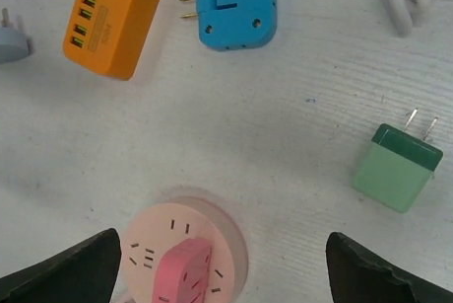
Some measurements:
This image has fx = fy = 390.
Prompt: which is further from the gripper's fingertips, the pink plug located at (181, 290) or the grey plug located at (2, 45)? give the object's name.
Response: grey plug

Prompt: Starting from the round pink socket, which way in the image do you go to reach the grey plug located at (2, 45): up or down?
Response: up

Prompt: Which horizontal direction does the round pink socket take toward the grey plug located at (2, 45) in this image, right or left?
Response: left

